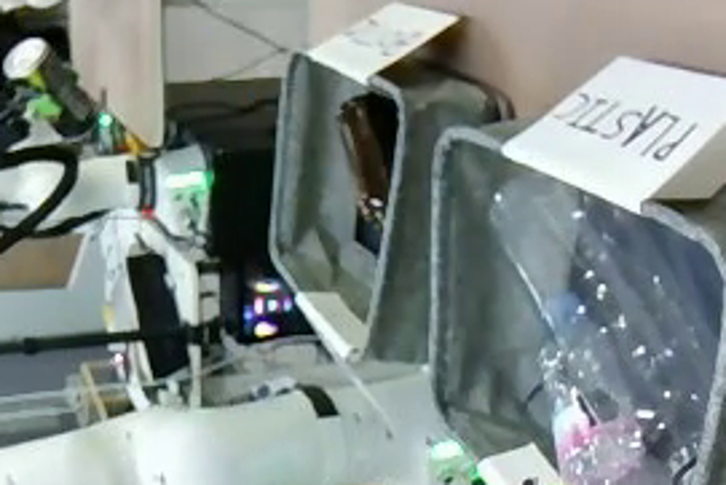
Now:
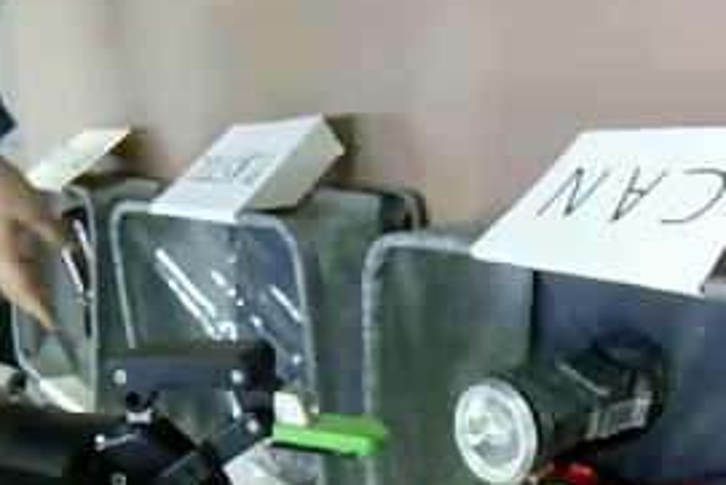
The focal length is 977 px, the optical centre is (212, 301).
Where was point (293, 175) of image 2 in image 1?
[715, 159]
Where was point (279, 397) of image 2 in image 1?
out of view
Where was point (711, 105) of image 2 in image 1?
out of view
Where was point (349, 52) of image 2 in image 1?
out of view
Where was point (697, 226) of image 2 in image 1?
out of view
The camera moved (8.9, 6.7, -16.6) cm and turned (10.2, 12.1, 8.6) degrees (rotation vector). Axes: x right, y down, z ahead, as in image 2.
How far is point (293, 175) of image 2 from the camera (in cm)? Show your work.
In image 1: (715, 159)
Lens distortion: too large to triangulate
Estimated depth ≈ 64.9 cm
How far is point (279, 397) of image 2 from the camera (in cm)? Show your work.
In image 1: out of view, so can't triangulate
Estimated depth ≈ 35.7 cm
